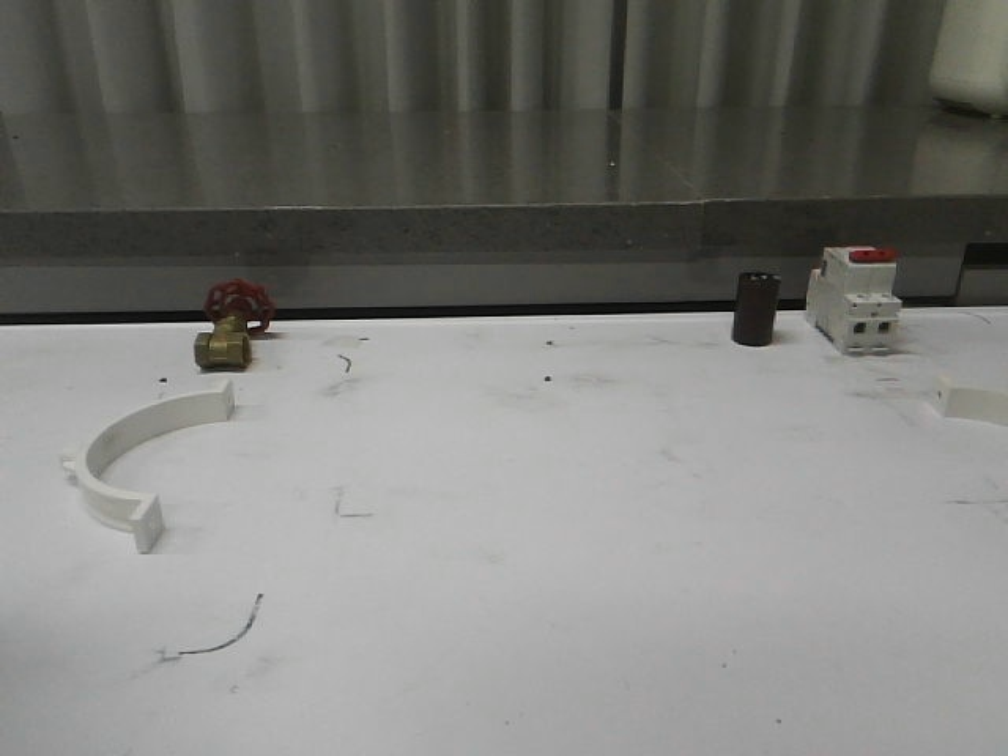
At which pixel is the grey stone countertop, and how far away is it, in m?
(76, 183), 1.285 m
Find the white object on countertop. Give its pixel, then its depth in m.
(970, 66), 1.013 m
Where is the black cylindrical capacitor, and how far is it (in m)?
(756, 295), 0.576 m
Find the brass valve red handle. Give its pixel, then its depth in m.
(243, 307), 0.600 m
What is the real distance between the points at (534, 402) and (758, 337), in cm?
19.0
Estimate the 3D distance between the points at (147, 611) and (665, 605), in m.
0.227
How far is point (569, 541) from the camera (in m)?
0.383
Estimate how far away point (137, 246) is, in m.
0.629
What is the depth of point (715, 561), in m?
0.367
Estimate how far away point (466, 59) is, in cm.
118.2
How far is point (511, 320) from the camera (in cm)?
65.5
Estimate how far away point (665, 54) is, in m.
1.246
